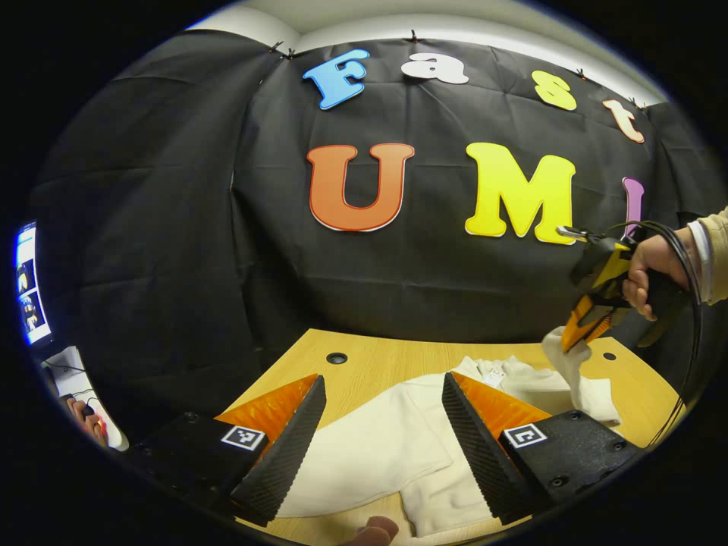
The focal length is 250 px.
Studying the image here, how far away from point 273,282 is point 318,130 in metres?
0.58

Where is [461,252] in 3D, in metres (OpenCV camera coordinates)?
(0.248, -0.062, 0.582)

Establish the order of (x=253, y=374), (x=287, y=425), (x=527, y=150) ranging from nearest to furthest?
1. (x=287, y=425)
2. (x=527, y=150)
3. (x=253, y=374)

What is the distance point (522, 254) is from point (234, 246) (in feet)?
2.81

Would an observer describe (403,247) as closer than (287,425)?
No

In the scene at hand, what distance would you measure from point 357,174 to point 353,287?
1.182 ft

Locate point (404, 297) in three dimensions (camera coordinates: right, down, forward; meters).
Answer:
(0.108, 0.075, 0.638)

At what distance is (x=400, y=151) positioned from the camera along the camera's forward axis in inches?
23.55

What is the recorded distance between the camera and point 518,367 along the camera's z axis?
0.44 m

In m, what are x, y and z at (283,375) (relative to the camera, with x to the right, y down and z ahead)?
(-0.185, 0.258, 0.479)

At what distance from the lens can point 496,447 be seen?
0.183 feet

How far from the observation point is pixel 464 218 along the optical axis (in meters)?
0.57

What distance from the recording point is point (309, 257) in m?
0.69

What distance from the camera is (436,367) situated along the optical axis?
510 mm

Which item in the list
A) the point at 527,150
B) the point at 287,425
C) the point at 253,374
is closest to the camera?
the point at 287,425

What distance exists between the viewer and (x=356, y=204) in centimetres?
64.3

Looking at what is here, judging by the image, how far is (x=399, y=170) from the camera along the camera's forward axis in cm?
60.5

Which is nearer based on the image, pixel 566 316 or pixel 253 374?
pixel 566 316

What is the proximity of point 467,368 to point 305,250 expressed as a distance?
55.7cm

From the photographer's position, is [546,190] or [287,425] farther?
[546,190]

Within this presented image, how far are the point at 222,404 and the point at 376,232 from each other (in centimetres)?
86.9

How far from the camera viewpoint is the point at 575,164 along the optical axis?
437 millimetres

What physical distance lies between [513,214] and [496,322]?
0.34 metres
